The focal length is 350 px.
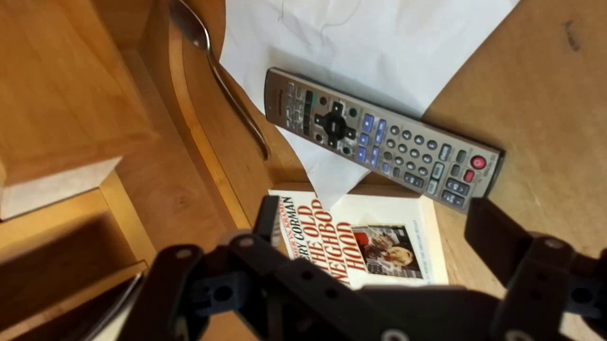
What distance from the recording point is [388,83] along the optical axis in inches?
8.82

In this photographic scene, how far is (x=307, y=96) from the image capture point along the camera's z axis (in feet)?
0.851

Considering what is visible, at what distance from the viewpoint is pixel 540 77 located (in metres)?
0.171

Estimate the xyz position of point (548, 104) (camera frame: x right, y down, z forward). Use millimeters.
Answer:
(120, -33, 173)

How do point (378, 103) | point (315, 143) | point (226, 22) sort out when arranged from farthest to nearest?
point (226, 22) > point (315, 143) > point (378, 103)

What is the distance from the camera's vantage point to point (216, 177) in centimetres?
45.1

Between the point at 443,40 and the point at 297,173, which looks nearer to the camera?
the point at 443,40

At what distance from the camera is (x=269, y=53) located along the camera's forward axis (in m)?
0.289

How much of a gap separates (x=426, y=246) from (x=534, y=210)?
75mm

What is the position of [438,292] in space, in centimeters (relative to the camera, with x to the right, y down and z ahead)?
(3.6, 3.3, 9.5)

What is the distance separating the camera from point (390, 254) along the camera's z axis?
0.901 feet

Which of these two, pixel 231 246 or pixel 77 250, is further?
pixel 77 250

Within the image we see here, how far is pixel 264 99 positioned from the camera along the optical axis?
29.2 cm

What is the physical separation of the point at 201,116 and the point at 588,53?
36.0 centimetres

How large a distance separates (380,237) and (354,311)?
8.04 inches

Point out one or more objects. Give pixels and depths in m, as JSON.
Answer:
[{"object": "Old Neighborhood", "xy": [369, 241], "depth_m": 0.283}]

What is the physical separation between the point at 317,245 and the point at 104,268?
0.206 metres

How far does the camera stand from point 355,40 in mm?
228
